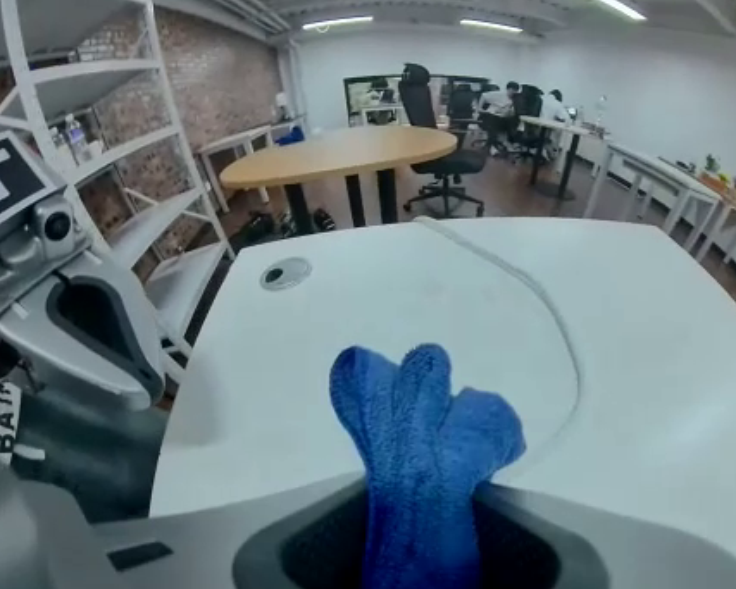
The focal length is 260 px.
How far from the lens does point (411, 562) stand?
2.33 inches

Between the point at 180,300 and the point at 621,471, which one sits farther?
the point at 180,300

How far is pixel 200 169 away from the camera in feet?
8.94

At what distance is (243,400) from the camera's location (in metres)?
0.21

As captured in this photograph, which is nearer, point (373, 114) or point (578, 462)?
point (578, 462)

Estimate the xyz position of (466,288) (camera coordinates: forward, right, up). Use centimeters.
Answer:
(27.0, 10.5, 0.9)

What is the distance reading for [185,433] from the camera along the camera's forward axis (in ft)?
0.62

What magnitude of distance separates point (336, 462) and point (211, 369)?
0.16m

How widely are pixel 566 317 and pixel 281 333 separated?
0.29m

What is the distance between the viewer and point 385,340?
23.2 cm

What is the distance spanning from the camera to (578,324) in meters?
0.21

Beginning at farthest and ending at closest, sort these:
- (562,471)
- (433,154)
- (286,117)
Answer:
(286,117) > (433,154) > (562,471)

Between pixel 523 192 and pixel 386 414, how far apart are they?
3.35 meters

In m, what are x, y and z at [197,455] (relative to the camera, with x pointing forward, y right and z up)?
(0.172, -0.144, -0.121)

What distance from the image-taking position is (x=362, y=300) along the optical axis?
278 millimetres

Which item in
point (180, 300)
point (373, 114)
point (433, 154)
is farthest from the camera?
point (373, 114)

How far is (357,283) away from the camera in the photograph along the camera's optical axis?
0.989 feet

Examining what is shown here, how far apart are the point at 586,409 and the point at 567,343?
6.8cm

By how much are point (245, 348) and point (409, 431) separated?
0.21 meters

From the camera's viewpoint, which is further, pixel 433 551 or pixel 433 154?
pixel 433 154

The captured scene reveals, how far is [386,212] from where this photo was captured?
1134 mm

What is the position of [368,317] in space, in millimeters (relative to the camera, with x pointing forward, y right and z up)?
(256, 0, -22)

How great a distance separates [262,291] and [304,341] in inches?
4.36
